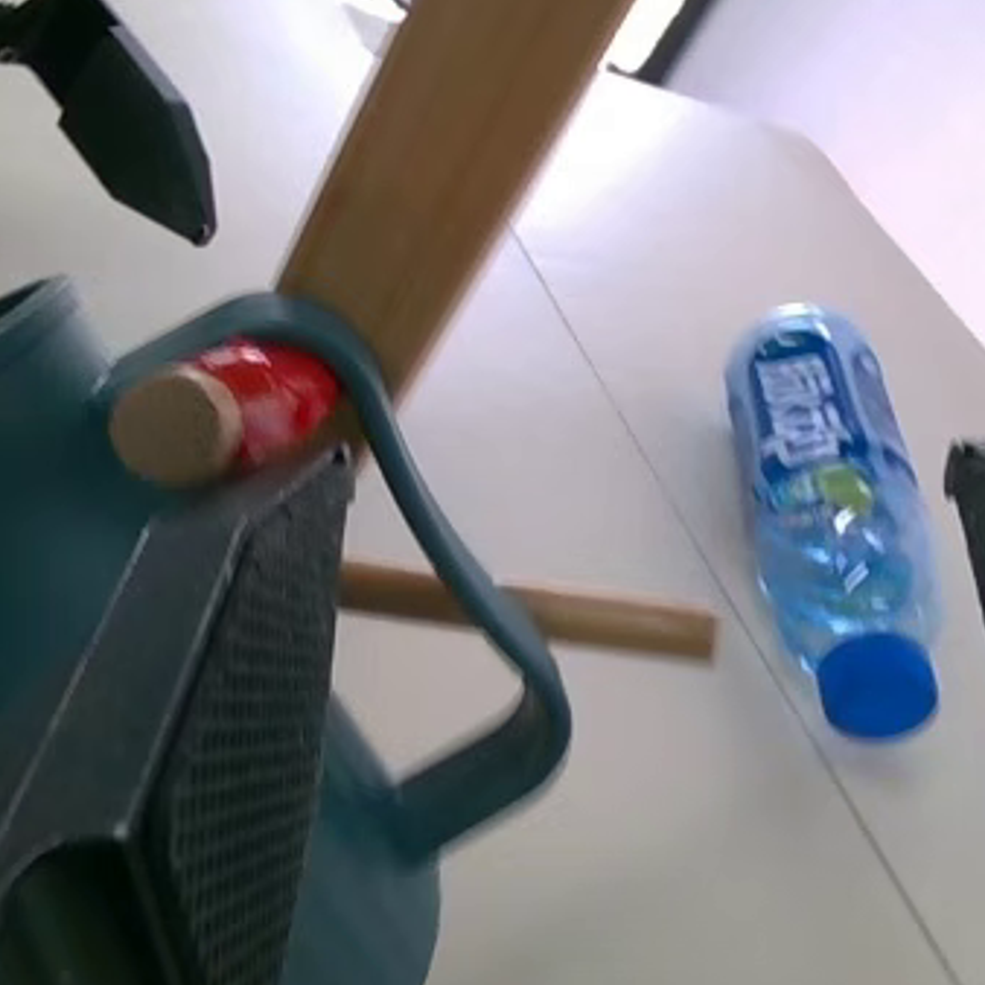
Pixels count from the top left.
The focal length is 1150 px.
1. Tell me if the blue bottle at <834, 505> is wider than 1.2 in. True or false?
True
